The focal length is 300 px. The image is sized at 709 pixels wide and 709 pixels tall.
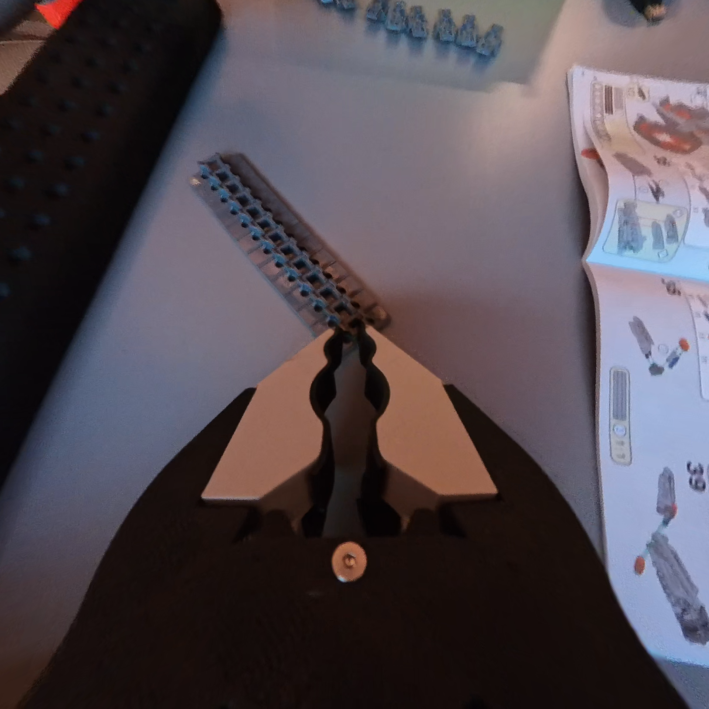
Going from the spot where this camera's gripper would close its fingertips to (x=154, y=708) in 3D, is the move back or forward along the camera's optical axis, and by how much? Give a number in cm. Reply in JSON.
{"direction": "back", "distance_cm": 11.6}

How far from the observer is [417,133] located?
210mm

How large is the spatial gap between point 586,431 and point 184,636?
0.173 metres

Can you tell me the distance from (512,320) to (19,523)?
254mm

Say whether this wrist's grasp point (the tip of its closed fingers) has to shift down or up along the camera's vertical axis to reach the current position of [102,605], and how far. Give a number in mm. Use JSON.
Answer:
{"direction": "down", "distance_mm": 54}

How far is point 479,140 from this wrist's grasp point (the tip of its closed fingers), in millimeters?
172

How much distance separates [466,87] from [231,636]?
1.057 ft

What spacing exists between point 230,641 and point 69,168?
9.52 inches

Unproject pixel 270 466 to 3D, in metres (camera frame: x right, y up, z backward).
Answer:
(-0.020, -0.027, -0.070)

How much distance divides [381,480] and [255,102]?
272 mm

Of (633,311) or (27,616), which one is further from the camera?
(633,311)

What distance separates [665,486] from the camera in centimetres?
13.7

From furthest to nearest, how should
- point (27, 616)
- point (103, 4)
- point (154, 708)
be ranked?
1. point (103, 4)
2. point (27, 616)
3. point (154, 708)

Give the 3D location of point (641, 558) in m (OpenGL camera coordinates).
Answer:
(0.124, -0.088, -0.128)

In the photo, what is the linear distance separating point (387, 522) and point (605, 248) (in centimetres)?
19.1

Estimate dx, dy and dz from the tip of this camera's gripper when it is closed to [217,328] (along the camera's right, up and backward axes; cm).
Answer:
(-7.2, 0.1, -0.8)

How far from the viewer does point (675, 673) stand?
116mm

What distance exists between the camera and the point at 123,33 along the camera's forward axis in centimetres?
20.7

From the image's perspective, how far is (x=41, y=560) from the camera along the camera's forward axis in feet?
0.412

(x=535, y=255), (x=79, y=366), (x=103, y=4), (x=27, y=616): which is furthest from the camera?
(x=103, y=4)

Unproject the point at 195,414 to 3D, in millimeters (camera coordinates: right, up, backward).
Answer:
(-78, -29, -146)

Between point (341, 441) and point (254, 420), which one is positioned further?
point (341, 441)

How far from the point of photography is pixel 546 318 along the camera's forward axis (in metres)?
0.165

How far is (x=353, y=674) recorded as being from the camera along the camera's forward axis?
3.9 cm

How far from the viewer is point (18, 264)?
14.7 cm

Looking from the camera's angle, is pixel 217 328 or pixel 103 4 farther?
pixel 103 4

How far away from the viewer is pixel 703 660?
117 millimetres
